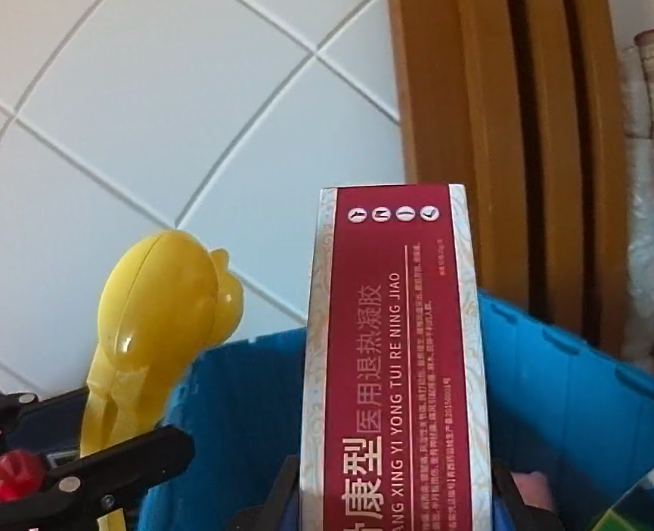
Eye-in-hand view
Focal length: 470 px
**How far away does the surface at [405, 399] sit from the point where this was shot?**
10.8 centimetres.

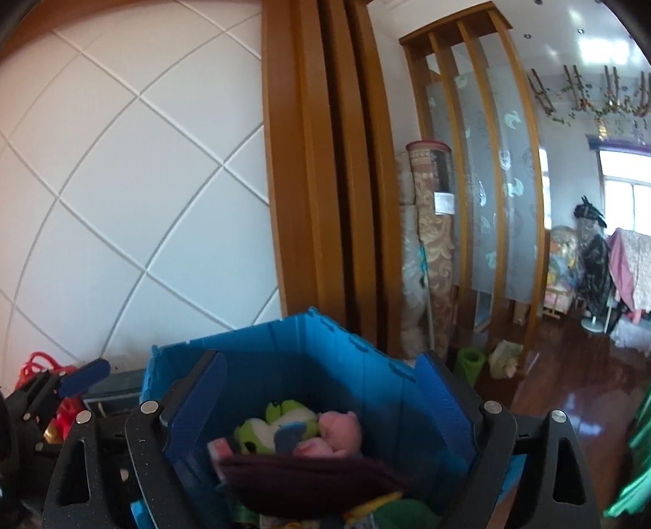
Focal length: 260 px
**How far away does the surface at [141, 260] sit from the point where this was shot?**
67.2 centimetres.

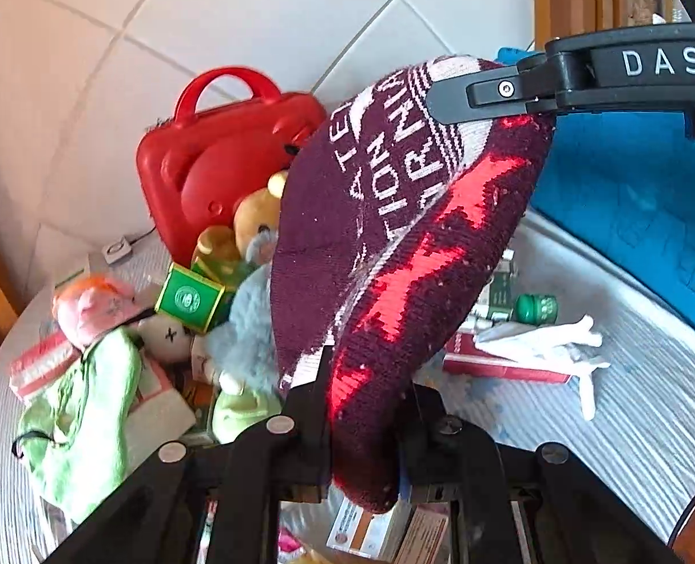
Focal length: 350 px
**How far away does the surface at [250, 288] sit from the point where this was shot?**
27.8 centimetres.

